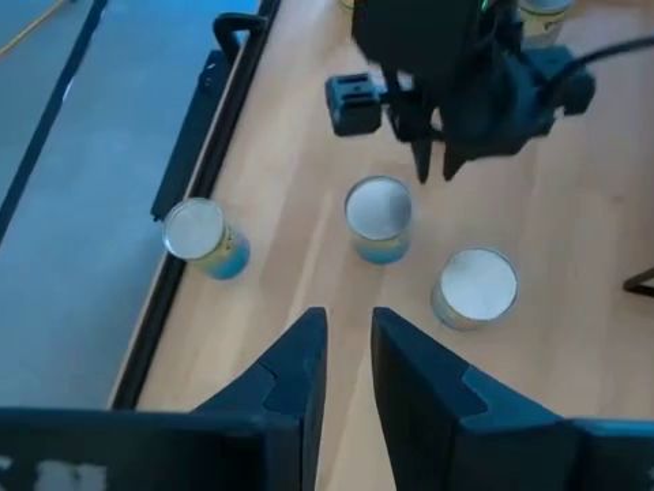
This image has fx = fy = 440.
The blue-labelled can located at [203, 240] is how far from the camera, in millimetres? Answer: 456
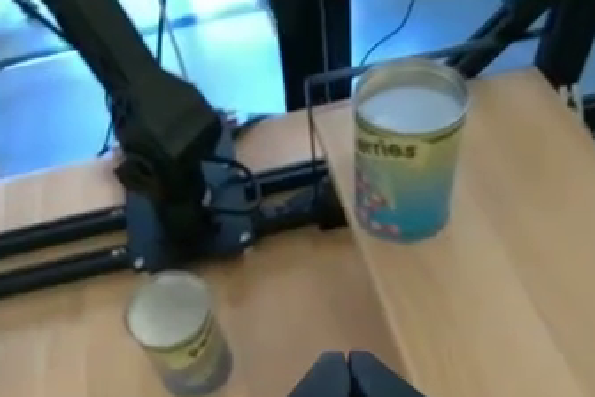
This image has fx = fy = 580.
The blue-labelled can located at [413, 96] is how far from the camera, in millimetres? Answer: 349
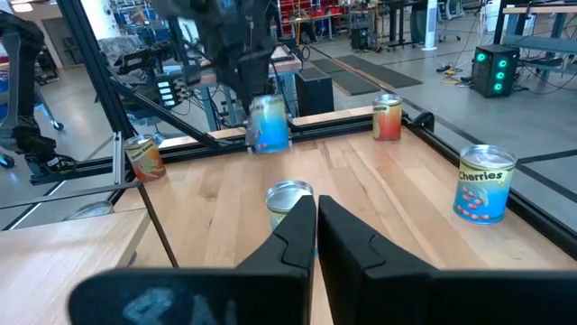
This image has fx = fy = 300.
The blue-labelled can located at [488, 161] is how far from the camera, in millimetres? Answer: 405
